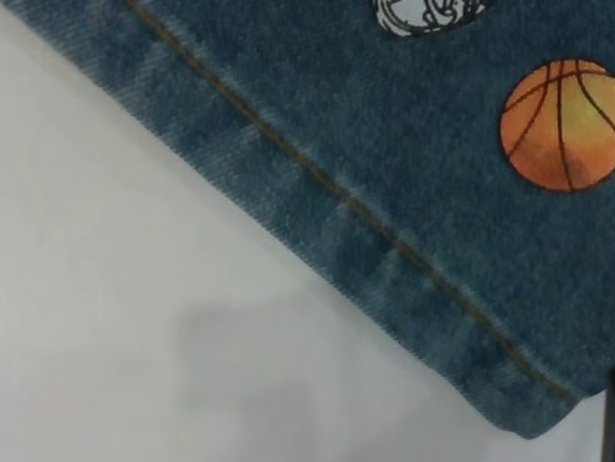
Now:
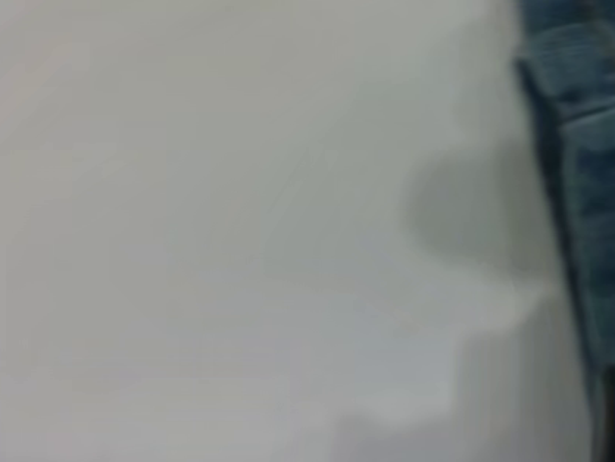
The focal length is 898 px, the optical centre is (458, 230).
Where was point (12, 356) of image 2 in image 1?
out of view
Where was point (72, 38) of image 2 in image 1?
out of view
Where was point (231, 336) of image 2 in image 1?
out of view
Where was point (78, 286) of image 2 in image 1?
out of view
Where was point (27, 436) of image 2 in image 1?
out of view
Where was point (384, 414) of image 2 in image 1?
out of view
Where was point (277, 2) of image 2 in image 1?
out of view
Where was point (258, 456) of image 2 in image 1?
out of view
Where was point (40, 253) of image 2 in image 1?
out of view
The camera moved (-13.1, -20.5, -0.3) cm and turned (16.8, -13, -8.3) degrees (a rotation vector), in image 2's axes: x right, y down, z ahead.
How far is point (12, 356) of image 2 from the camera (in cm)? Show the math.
In image 1: out of view, so can't triangulate
Depth ≈ 22.3 cm
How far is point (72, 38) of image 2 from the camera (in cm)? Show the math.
In image 1: out of view, so can't triangulate
Depth ≈ 22.4 cm
